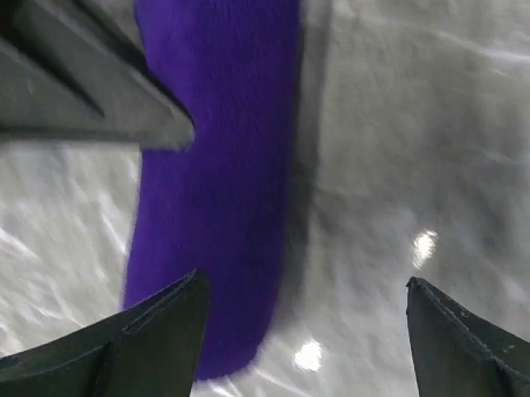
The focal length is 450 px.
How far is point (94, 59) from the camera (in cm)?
16.3
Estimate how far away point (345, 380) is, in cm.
21.5
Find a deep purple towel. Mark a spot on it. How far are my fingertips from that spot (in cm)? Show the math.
Where the fingertips would meet: at (306, 287), depth ≈ 14.9 cm
Deep purple towel: at (216, 21), depth ≈ 15.9 cm
Ahead = object depth − fingertip depth = 15.9 − 14.9 = 1.0 cm
Right of the fingertips ≈ -3.2 cm
Down from the fingertips ≈ -9.3 cm
Straight-line distance = √(ahead² + right² + down²) = √(1.0² + (-3.2)² + (-9.3)²) = 9.9 cm
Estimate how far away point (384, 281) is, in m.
0.199
